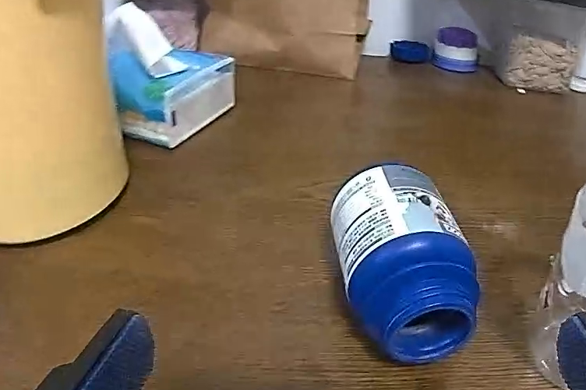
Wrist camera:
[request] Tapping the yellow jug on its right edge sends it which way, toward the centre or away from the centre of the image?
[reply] Away from the centre
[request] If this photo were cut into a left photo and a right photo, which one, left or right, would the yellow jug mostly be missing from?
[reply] Right
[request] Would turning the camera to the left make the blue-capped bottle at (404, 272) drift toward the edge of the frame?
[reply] Yes
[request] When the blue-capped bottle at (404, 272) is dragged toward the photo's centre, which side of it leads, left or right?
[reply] Left
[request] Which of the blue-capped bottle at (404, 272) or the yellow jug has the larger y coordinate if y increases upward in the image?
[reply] The yellow jug
